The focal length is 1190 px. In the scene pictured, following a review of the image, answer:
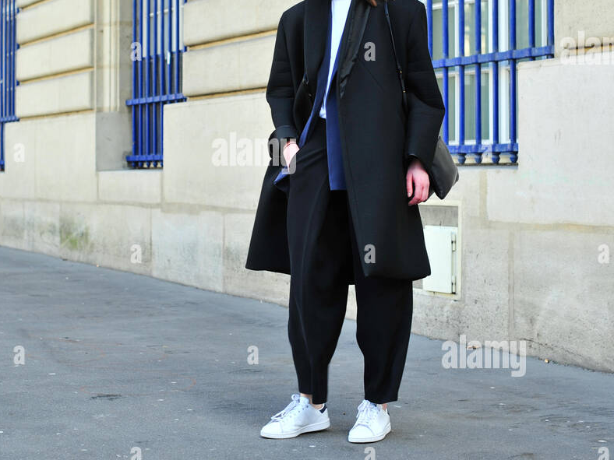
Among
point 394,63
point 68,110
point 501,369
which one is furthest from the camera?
point 68,110

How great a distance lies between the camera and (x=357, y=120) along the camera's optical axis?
13.4 feet

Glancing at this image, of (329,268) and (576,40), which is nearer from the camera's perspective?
(329,268)

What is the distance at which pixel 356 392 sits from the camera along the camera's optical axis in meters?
5.20

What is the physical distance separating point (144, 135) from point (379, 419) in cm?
669

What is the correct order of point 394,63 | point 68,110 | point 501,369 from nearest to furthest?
point 394,63 → point 501,369 → point 68,110

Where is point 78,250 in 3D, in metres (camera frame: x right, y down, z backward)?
(-2.14, 0.19, -11.06)

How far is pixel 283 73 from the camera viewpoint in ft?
14.1

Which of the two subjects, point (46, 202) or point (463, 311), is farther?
point (46, 202)

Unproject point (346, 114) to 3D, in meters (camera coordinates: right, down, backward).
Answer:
(0.14, -0.40, -4.10)

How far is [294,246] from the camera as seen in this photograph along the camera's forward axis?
4233mm

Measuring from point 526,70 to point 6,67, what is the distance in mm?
8791

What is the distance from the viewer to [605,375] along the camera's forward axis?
18.2 feet

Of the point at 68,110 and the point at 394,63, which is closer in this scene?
the point at 394,63

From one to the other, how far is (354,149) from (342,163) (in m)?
0.08

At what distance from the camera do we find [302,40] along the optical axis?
4249 mm

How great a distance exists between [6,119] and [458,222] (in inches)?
321

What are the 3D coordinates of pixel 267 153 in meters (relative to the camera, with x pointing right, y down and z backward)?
(-0.27, -0.53, -8.15)

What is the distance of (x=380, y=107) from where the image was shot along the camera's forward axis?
4.09 meters

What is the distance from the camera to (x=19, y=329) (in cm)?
693

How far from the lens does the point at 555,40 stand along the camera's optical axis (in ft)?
19.8

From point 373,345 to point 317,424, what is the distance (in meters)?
0.38

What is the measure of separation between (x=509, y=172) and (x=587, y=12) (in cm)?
93
